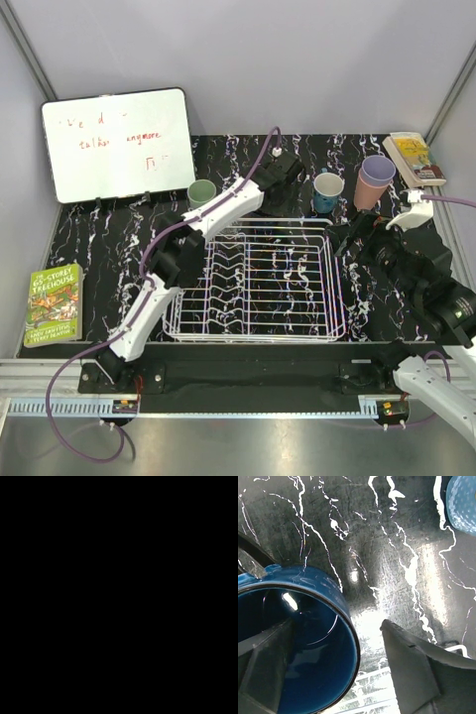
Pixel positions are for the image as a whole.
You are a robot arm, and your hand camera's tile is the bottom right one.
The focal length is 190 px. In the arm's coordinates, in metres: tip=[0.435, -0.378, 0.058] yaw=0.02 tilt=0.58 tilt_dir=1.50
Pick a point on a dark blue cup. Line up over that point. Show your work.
Dark blue cup: at (316, 625)
Going straight down, the gripper lands at: (336, 604)
Gap right in the picture: about -0.019 m
Gap up in the picture: about -0.016 m
Picture right, in the arm's axes = (cos(yaw), sin(yaw)) = (cos(0.02), sin(0.02)) = (1.000, 0.020)
Picture up, in the arm's axes = (-sin(yaw), cos(yaw)) = (-0.020, 1.000)
Move = gap right * picture right + gap up * picture up = -0.019 * (1.000, 0.020) + (-0.016) * (-0.020, 1.000) = (-0.019, -0.016) m
Target = tip + move = (0.435, -0.378) + (-0.019, -0.016) = (0.416, -0.394) m
Length of the move = sqrt((-0.019)^2 + (-0.016)^2) = 0.025 m
Lined up before moving (within 0.02 m)? 0.025 >= 0.02, so no
